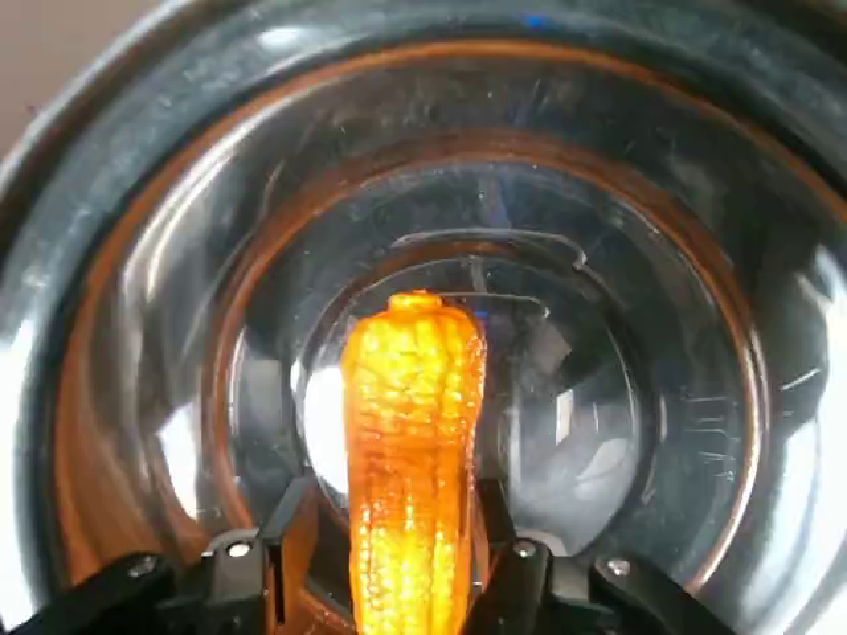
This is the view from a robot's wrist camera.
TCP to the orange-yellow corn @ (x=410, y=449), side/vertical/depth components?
right: 0.004 m; up: 0.019 m; back: 0.008 m
